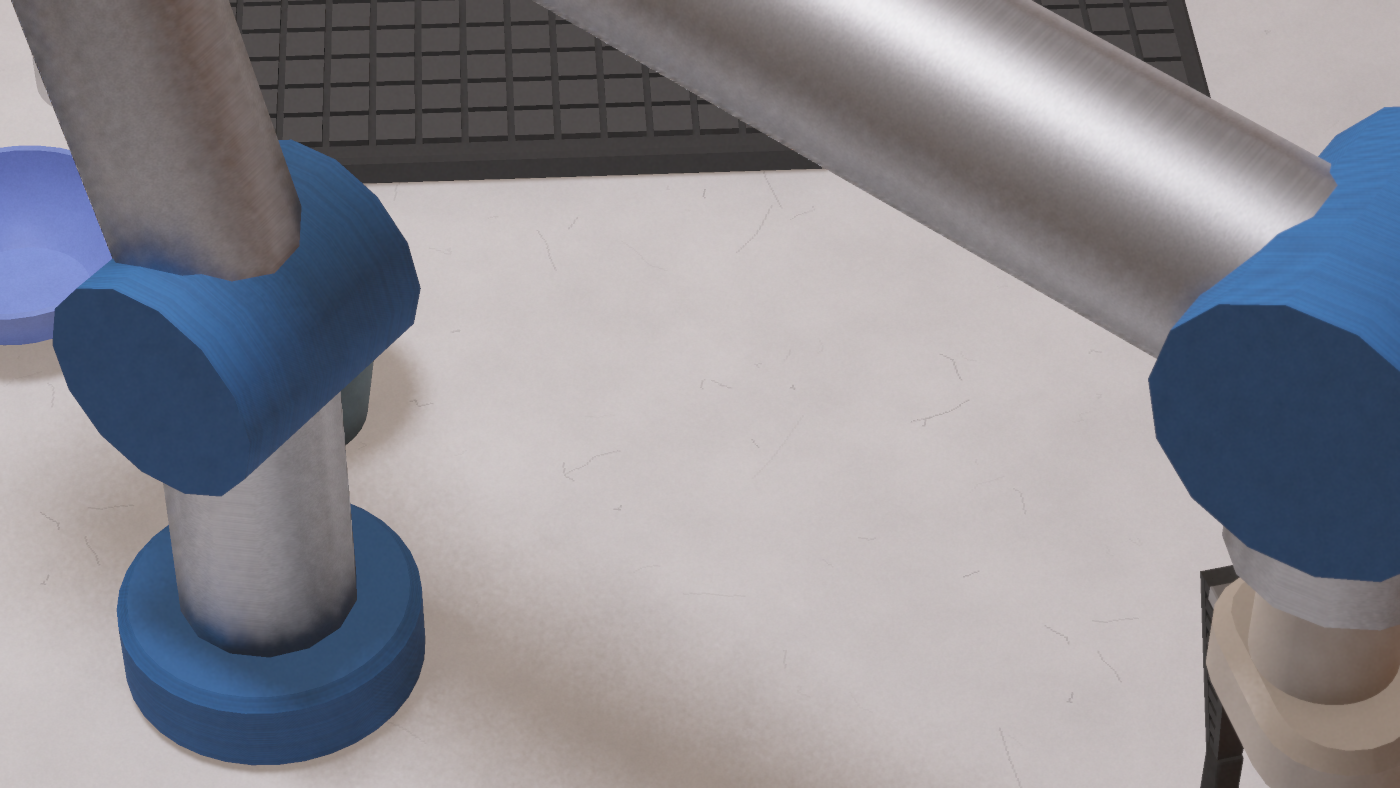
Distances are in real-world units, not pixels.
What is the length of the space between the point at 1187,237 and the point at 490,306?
1.899ft

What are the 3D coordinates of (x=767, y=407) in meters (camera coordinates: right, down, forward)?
(0.026, 0.005, 1.328)

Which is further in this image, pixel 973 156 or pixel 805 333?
pixel 805 333

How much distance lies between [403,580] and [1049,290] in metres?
0.417

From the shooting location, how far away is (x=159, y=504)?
128.7 centimetres

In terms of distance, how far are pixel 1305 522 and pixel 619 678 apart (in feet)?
1.449

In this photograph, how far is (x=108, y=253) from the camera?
1370 millimetres

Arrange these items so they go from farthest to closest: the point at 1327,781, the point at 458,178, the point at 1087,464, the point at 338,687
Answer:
the point at 458,178, the point at 1087,464, the point at 338,687, the point at 1327,781

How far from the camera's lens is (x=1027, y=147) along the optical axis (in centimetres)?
83.7

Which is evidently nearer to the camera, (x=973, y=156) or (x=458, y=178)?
(x=973, y=156)

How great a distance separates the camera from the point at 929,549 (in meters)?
1.274

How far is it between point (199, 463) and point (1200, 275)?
395mm

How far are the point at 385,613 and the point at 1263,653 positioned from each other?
0.393m

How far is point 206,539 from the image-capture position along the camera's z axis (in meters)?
1.151

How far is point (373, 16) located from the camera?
4.852 feet

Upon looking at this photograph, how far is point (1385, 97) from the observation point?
1.468 m

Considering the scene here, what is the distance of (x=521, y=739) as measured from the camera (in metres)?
1.206

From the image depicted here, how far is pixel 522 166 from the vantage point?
1.417 metres

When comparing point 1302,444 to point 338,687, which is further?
point 338,687

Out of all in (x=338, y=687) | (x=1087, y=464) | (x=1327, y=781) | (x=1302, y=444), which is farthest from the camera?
(x=1087, y=464)

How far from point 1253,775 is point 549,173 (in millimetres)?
405

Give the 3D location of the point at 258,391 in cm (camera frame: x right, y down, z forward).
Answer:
(-13.7, -0.1, 107.3)

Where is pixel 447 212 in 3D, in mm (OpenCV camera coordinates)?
(-103, -74, 1408)
